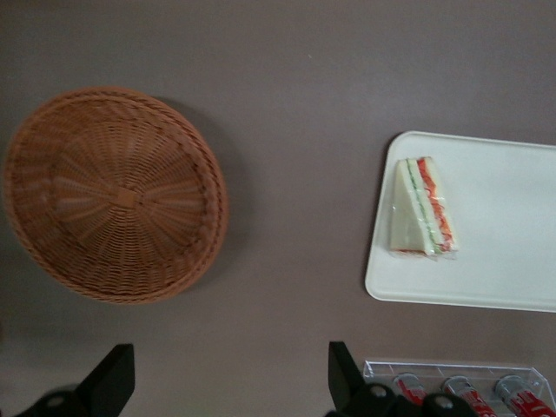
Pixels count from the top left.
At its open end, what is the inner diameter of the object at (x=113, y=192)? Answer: 27 cm
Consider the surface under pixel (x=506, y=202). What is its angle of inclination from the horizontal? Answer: 1°
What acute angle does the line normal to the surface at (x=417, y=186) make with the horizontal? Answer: 40°
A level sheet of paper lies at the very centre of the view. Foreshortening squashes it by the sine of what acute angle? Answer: 76°
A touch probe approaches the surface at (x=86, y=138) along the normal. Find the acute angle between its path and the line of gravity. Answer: 5°
